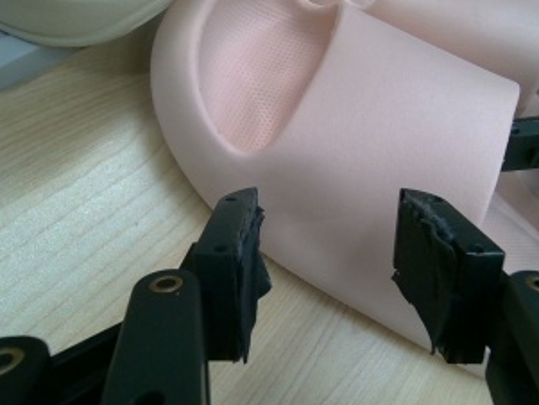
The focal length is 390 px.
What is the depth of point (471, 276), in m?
0.07
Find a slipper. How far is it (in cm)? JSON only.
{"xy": [319, 110], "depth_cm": 13.2}
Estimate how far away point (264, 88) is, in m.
0.16
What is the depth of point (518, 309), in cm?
6.6
